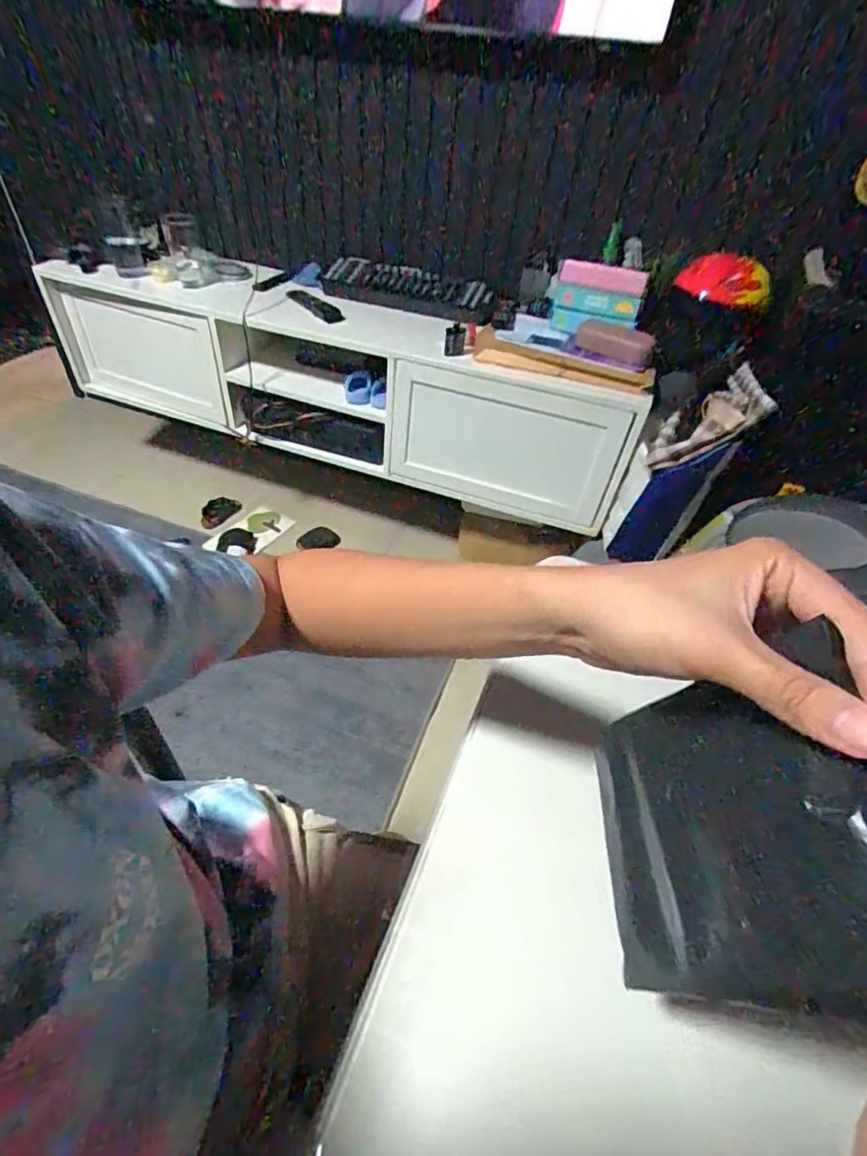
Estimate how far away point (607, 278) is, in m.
1.143
